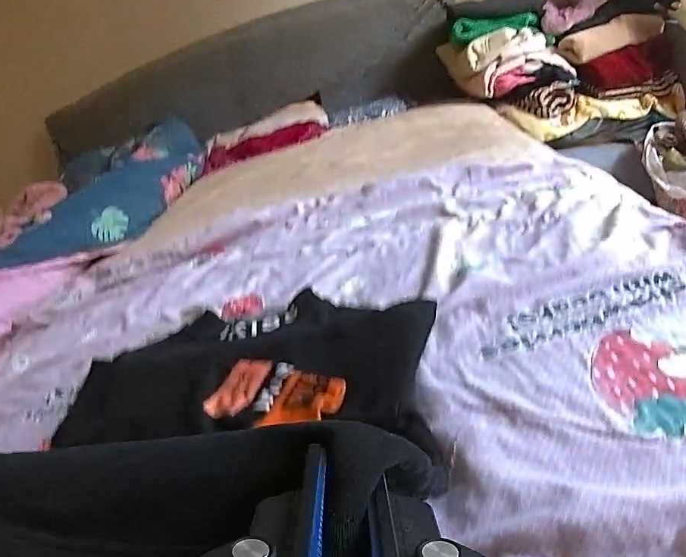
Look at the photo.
<question>In this image, which is closer: the surface at (624, 16) or the grey headboard at pixel (227, 53)?</question>
<answer>The surface at (624, 16)</answer>
<question>What's the camera depth reading for the surface at (15, 92)?</question>
<answer>215cm</answer>
<question>Is the surface at (283, 144) more than 300cm from where the picture was taken?</question>
<answer>Nope</answer>
<question>Find the distance between the surface at (559, 184) and the camera.</question>
<answer>66cm</answer>
<question>In the actual world, the surface at (559, 184) is how far from the surface at (624, 16)?</question>
<answer>133cm</answer>
<question>Report the depth difference of the surface at (7, 59) with respect to the surface at (553, 133).</question>
<answer>64cm</answer>
<question>How much distance lies between the surface at (283, 144) and the grey headboard at pixel (227, 53), point to point?</question>
<answer>67cm</answer>
